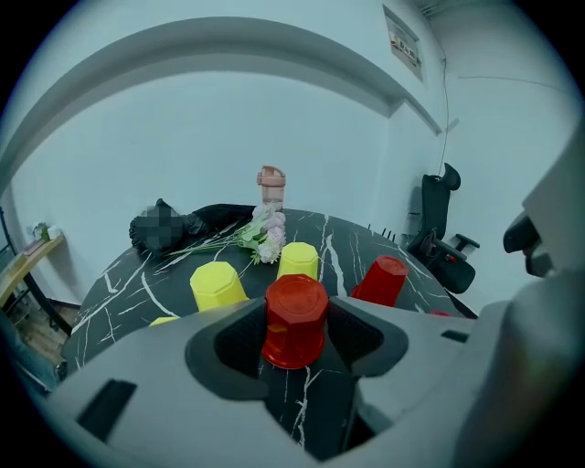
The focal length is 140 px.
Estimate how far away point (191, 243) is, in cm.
30.4
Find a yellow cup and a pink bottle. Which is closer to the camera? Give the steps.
Yellow cup: pixel (299, 257), depth ≈ 17.0 cm
Pink bottle: pixel (272, 179), depth ≈ 42.8 cm
Comparison: 17.0 < 42.8
Closer to the camera: yellow cup
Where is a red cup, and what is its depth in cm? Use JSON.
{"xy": [297, 301], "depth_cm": 10.6}
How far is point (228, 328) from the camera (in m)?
0.062
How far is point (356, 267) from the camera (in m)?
0.275
